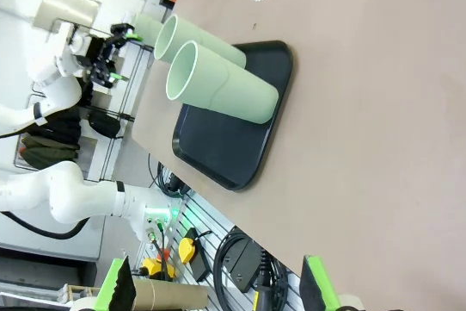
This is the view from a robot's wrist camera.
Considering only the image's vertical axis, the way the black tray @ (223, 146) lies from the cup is down.
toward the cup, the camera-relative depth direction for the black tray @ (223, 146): closer
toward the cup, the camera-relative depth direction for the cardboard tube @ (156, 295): closer
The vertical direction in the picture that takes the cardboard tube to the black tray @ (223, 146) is up.
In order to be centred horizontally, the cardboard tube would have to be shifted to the right.
